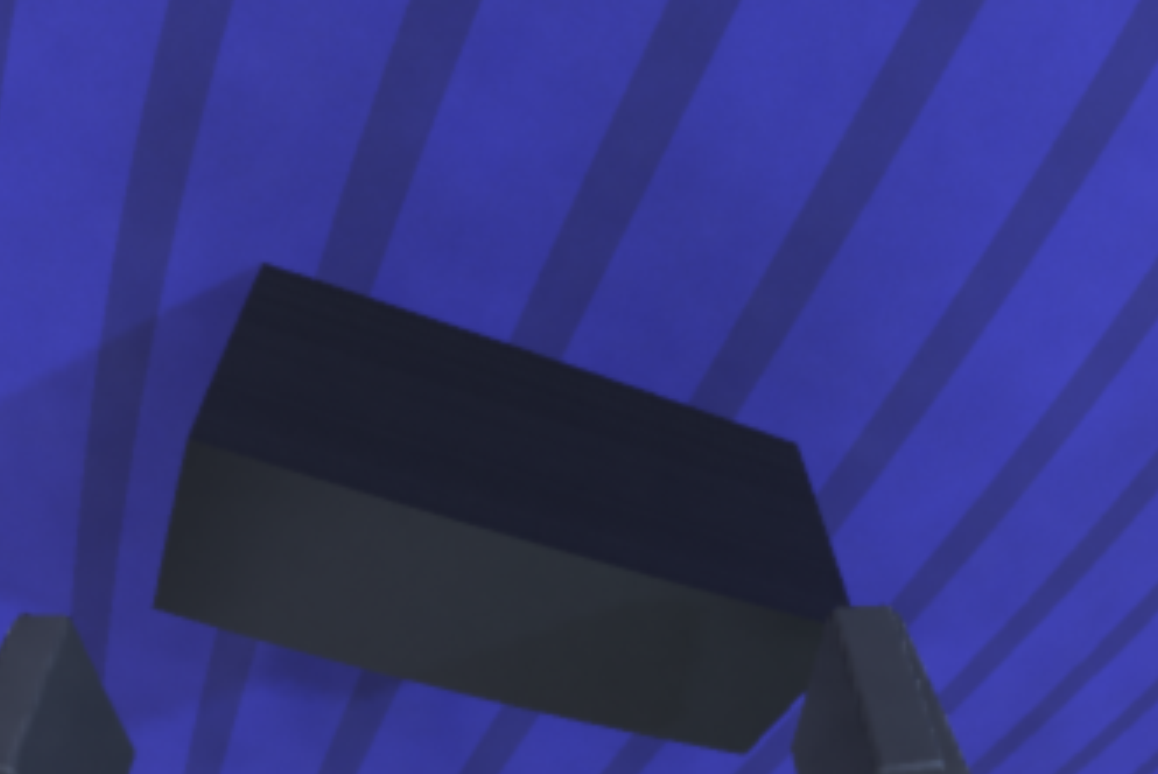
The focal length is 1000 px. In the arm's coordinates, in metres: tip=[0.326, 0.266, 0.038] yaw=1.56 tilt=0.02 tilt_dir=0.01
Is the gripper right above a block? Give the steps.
Block: at (495, 523)
Spot straight below the gripper: (450, 620)
Gap right in the image ≈ 0.005 m
Gap up in the image ≈ 0.014 m
Image right, in the arm's axes = (cos(yaw), sin(yaw)) = (cos(1.56), sin(1.56)) = (0.011, 1.000)
Image up, in the arm's axes = (-sin(yaw), cos(yaw)) = (-1.000, 0.011)
Move = gap right × image right + gap up × image up = 0.005 × (0.011, 1.000) + 0.014 × (-1.000, 0.011) = (-0.014, 0.005) m
New position = tip + move = (0.326, 0.266) + (-0.014, 0.005) = (0.312, 0.271) m
Length of the move = √((-0.014)² + 0.005²) = 0.015 m
Lined up (within 0.02 m)? 0.015 < 0.02, so yes
